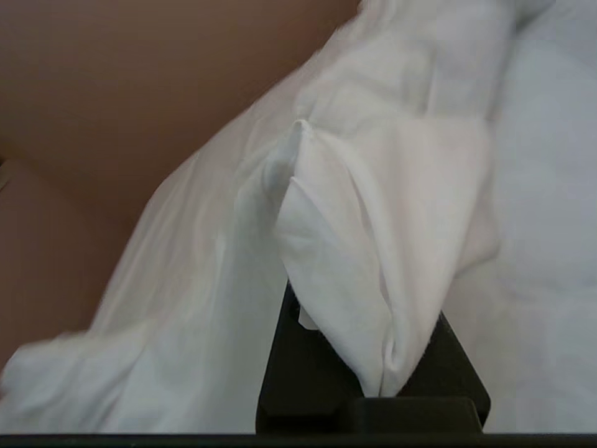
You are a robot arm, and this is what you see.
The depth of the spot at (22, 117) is 2.25 m.
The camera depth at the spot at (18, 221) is 2.32 m.
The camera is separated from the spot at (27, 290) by 2.15 m.
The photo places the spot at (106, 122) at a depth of 2.31 m.
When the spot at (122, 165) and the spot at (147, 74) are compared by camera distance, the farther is the spot at (122, 165).
